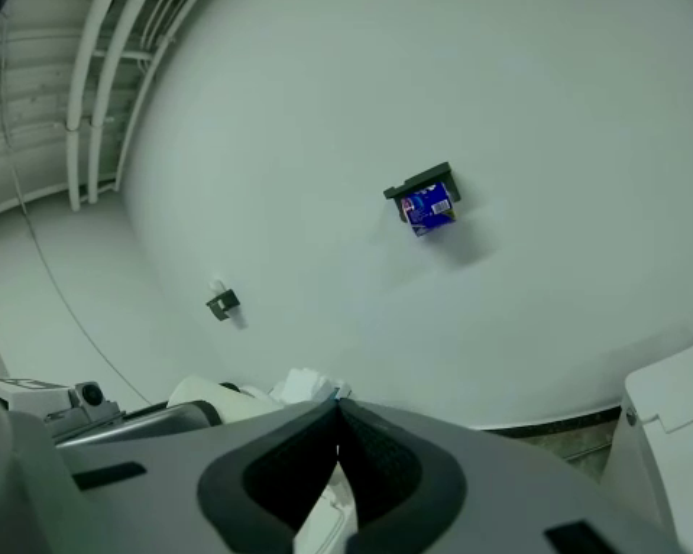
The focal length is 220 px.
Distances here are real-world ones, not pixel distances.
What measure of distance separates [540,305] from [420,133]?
1.957 feet

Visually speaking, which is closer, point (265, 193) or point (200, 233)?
point (265, 193)

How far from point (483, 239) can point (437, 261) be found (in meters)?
0.144

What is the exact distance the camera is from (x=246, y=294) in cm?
106.4

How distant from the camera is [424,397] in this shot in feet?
2.686

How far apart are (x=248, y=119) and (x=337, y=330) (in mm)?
920

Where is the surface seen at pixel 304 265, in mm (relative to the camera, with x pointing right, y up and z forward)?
(-162, 45, 836)

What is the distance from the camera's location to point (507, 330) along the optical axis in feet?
1.939

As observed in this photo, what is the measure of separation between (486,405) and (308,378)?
2.353ft

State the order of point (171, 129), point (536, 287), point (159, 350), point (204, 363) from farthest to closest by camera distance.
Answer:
point (204, 363)
point (159, 350)
point (171, 129)
point (536, 287)

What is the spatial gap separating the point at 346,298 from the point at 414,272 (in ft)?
0.895

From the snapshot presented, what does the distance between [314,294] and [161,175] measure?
50.69 inches

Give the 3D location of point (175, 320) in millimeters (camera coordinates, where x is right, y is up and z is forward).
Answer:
(-1534, -374, 1639)

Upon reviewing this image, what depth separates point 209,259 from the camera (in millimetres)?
1112

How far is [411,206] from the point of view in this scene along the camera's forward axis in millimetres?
485

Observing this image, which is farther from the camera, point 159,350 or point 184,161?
point 159,350

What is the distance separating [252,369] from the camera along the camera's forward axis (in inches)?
52.90

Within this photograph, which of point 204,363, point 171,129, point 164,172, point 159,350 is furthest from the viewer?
point 204,363

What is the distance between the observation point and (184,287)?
137.8cm

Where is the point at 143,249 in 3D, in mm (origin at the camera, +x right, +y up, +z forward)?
(-1835, 276, 1555)

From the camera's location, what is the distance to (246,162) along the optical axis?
781mm

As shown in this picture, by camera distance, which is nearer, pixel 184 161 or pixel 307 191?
pixel 307 191

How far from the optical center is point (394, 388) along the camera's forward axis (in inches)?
34.16
